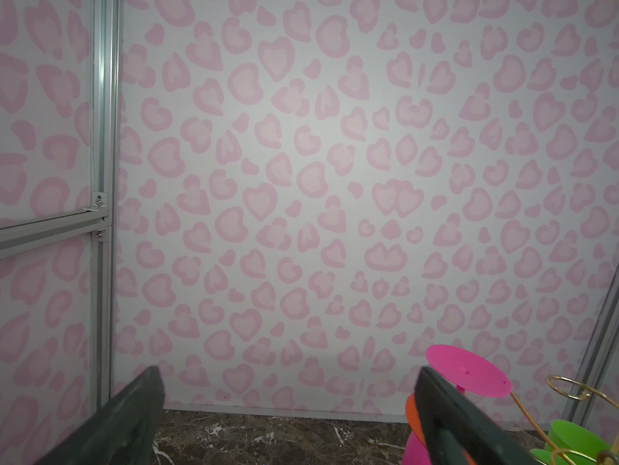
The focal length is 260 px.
<question>I want the depth gap: how far behind the spot at pixel <395, 21> is the spot at pixel <476, 171> in mm? Reply in plain English.</question>
<answer>Compared with the spot at pixel <395, 21>, the spot at pixel <476, 171> is farther from the lens by 86 mm.</answer>
<question>Depth to the spot at pixel <294, 137>, please. Use mm. Reply in plain English.</question>
<answer>The camera's distance to the spot at pixel <294, 137> comes out to 541 mm.</answer>
<question>The spot at pixel <427, 362> vs the spot at pixel <191, 346>, which is nearer the lens? Reply in plain English.</question>
<answer>The nearer to the camera, of the spot at pixel <427, 362> and the spot at pixel <191, 346>, is the spot at pixel <191, 346>.</answer>
<question>What depth would a depth sensor at the camera report for the spot at pixel <507, 67> in mm? Reply in plain English.</question>
<answer>The camera is separated from the spot at pixel <507, 67> by 597 mm.</answer>
